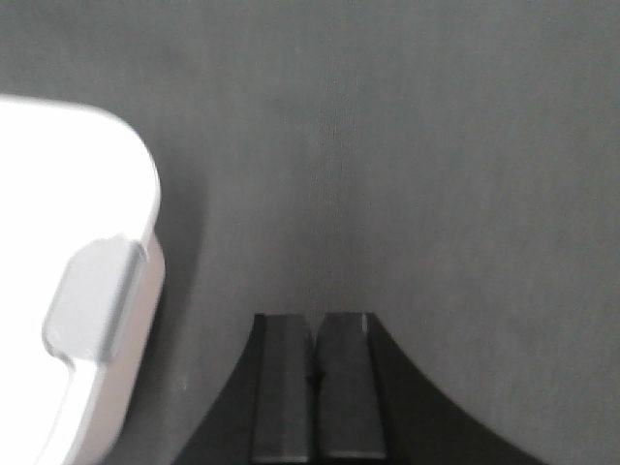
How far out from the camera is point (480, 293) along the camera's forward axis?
40.9 centimetres

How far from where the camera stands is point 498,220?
17.49 inches

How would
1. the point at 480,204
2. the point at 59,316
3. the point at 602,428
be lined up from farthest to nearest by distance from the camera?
the point at 480,204 > the point at 602,428 > the point at 59,316

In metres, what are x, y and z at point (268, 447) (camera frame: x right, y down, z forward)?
(-0.006, 0.036, 0.075)

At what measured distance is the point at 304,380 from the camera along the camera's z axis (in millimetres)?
92

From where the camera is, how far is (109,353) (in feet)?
0.762

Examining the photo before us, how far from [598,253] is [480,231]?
0.104 meters

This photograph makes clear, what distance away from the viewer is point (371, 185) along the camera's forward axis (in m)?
0.459

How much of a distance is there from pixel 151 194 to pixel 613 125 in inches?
18.50

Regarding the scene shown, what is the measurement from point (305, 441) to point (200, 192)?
39.1cm

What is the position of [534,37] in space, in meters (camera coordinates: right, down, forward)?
(0.261, -0.207, 0.561)

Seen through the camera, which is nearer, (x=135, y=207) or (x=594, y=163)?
(x=135, y=207)

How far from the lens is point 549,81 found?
1.731 ft

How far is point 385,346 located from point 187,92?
1.508 feet

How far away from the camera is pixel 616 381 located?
0.375 metres

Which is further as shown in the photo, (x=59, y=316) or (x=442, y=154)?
(x=442, y=154)

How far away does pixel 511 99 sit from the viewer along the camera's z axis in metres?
0.514

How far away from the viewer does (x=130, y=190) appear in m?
0.274

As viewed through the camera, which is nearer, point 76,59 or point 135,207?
point 135,207

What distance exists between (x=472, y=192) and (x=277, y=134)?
199 mm

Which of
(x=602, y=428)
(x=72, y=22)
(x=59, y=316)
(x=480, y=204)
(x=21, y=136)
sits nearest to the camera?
(x=59, y=316)

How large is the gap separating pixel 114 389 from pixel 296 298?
0.158 m

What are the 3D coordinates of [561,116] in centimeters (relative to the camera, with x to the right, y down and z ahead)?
(26.3, -10.3, 50.5)
